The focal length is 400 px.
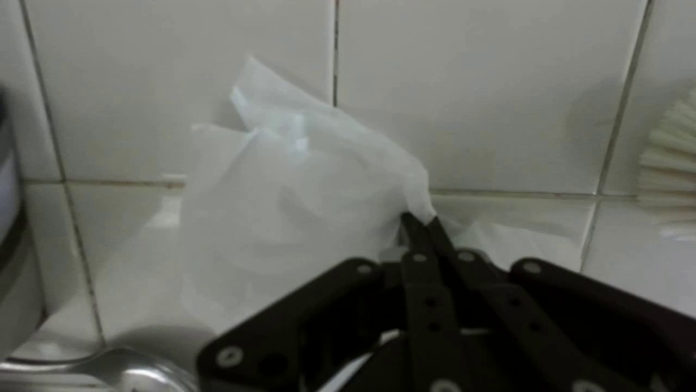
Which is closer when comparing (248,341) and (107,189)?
(248,341)

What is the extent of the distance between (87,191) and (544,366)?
17.5cm

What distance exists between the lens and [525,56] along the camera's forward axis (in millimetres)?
147

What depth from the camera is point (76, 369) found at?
18.6 cm

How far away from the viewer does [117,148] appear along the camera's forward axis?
0.159 metres

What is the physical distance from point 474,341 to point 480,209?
8.6 centimetres

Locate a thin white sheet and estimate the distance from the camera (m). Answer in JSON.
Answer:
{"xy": [304, 207], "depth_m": 0.163}

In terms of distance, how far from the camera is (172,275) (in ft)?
0.590

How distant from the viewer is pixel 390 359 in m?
0.088

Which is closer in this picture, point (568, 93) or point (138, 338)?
point (568, 93)

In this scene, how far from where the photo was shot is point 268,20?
142 mm

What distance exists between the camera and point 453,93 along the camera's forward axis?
152 millimetres

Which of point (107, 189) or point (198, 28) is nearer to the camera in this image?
point (198, 28)

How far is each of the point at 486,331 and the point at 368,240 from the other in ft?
0.250

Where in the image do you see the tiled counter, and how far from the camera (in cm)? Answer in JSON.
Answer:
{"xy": [489, 97], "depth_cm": 15.3}

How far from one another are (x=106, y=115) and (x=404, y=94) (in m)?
0.115

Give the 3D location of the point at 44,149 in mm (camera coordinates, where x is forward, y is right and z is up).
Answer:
(159, -121, 19)

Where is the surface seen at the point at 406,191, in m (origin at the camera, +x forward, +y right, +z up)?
(0.161, 0.023, 0.002)

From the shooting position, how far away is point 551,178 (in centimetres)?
16.5
